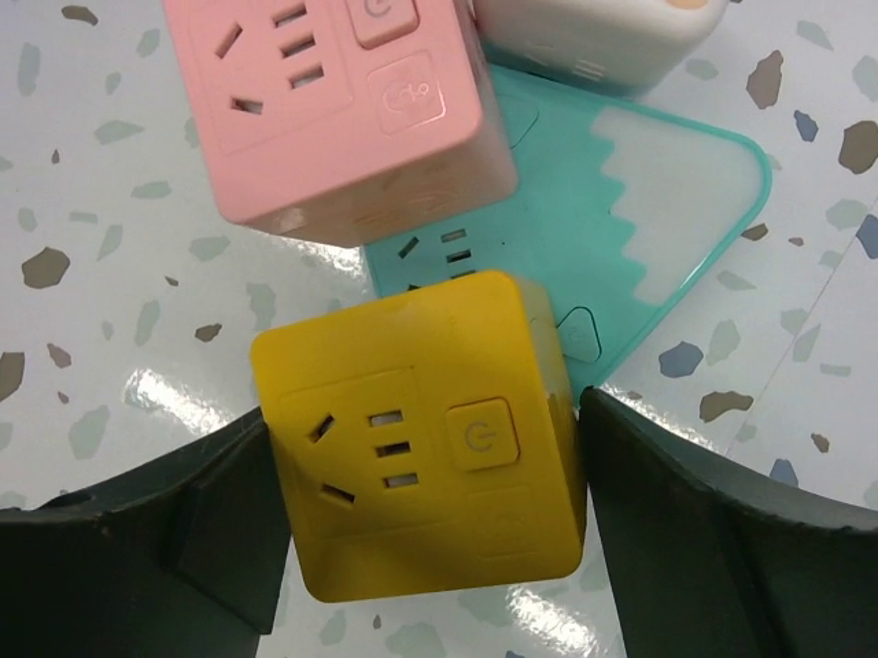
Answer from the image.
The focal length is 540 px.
Best lateral move for the gripper to line up with the teal socket strip at (645,233): right.
The way the pink cube plug at (331,96) must go, vertically in the frame, to land at the yellow cube plug at (427,454) is down.
In the image, the sideways direction away from the pink cube plug at (331,96) for the gripper is right.
